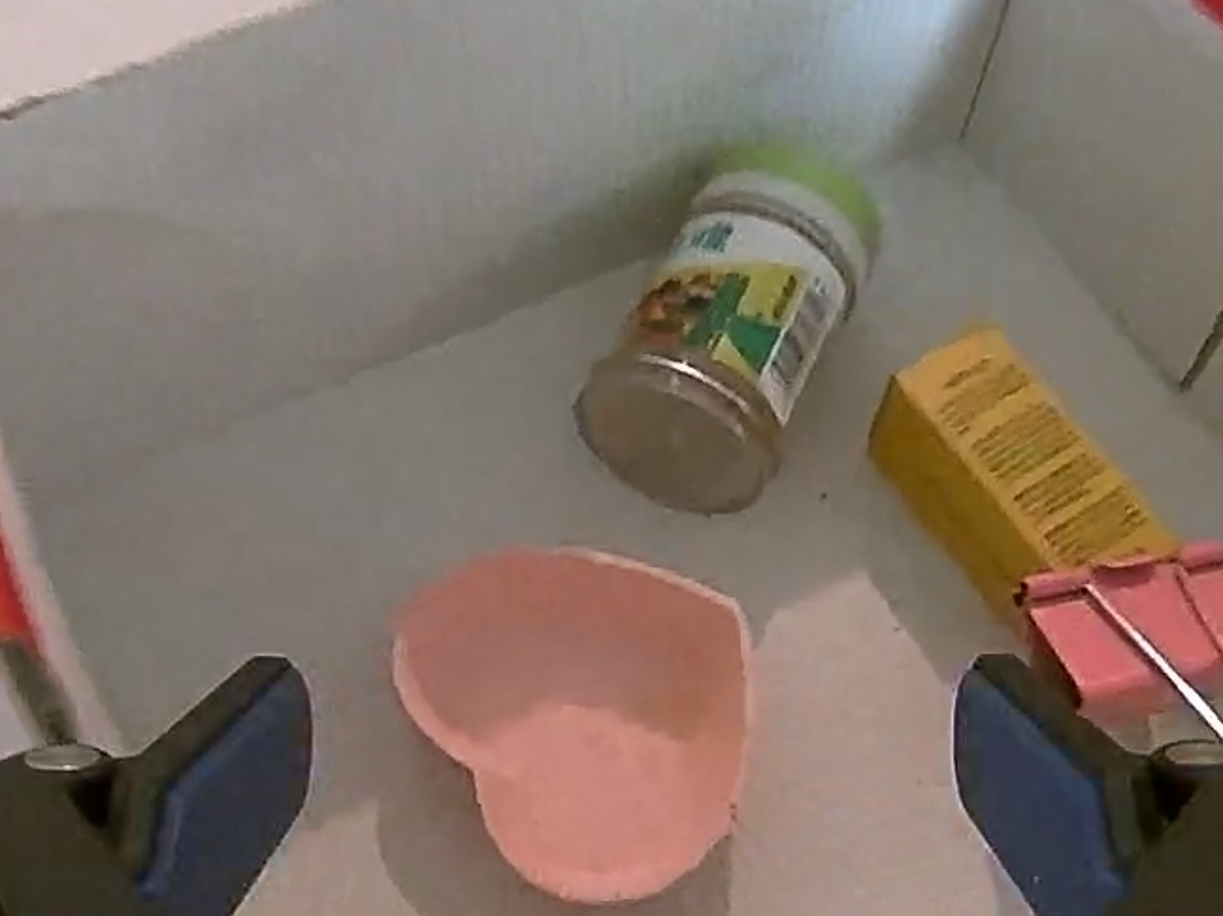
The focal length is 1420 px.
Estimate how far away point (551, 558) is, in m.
0.290
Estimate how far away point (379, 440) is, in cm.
32.8
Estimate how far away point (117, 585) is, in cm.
29.8
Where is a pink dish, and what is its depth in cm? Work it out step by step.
Pixel: (592, 685)
Endpoints: (419, 725), (749, 725)
Size in the image = 749 − 419 = 330 px
Actual size ≈ 6.6 cm
Distance from the camera = focal length × actual size ÷ size in the image = 1420 × 6.6 ÷ 330 = 28.4 cm
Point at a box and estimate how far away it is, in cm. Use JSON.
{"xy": [268, 310], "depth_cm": 30.3}
